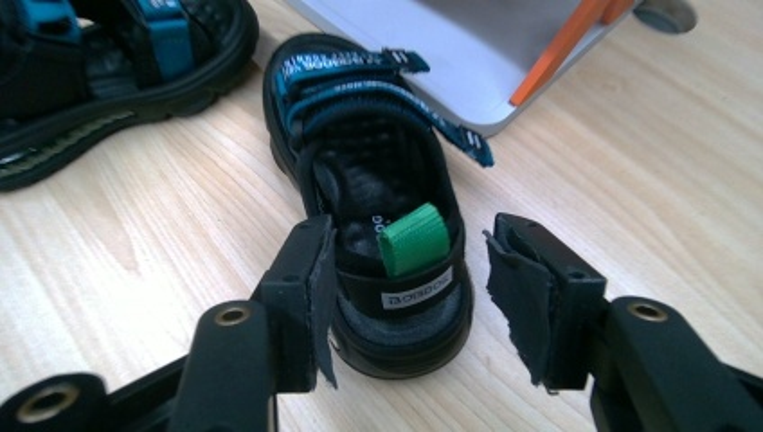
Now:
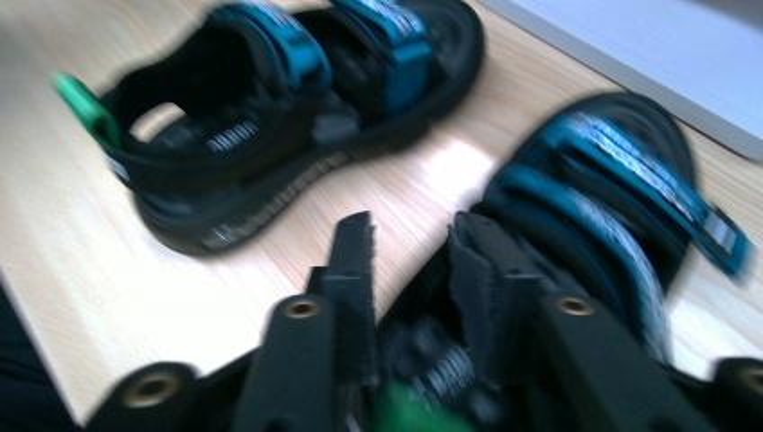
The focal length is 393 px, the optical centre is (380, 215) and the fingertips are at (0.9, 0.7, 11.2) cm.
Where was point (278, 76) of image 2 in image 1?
[18, 23]
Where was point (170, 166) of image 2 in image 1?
out of view
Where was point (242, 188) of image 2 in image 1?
[16, 126]
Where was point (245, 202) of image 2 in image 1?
[20, 140]
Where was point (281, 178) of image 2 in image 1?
[59, 124]
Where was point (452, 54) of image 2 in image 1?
[225, 33]
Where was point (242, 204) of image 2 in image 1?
[15, 141]
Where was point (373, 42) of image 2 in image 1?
[136, 14]
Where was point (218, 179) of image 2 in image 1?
out of view
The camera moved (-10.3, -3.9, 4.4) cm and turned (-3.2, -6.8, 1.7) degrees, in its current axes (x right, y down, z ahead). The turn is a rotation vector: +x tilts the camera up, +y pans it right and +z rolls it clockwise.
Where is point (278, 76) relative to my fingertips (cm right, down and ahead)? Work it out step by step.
Same point in image 1: (18, 23)
Lens distortion: small
Corrected for the turn = (18, 23) rotated by (3.2, 6.8, -1.7) degrees = (83, 25)
Disparity in x = 83 - 278 = -195 px
Pixels from centre = 83 - 380 = -297 px
Depth = (focal length × move right - pixels from centre × move ahead) / disparity = (393 × (-10.3) - (-297) × 4.4) / (-195) = (-4047.9 - (-1306.8)) / (-195) = -2741.1 / (-195) = 14.1 cm
Right of the camera = (x - centre x) × depth / focal length = (278 - 380) × 14.1 / 393 = -3.7 cm
Down from the camera = (y - centre y) × depth / focal length = (76 - 215) × 14.1 / 393 = -5.0 cm
From the fingertips = (right, down, depth) - fingertips = (-3.7, -5.0, 14.1) - (0.9, 0.7, 11.2) = (-4.6, -5.7, 2.9) cm
Between the fingers? no
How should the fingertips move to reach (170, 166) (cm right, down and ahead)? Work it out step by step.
Same point in image 1: out of view, so can't triangulate
Estimated depth ≈ 13.5 cm
Right of the camera = (x - centre x) × depth / focal length = (170 - 380) × 13.5 / 393 = -7.2 cm
Down from the camera = (y - centre y) × depth / focal length = (166 - 215) × 13.5 / 393 = -1.7 cm
From the fingertips = (right, down, depth) - fingertips = (-7.2, -1.7, 13.5) - (0.9, 0.7, 11.2) = (-8.1, -2.4, 2.3) cm
Between the fingers? no
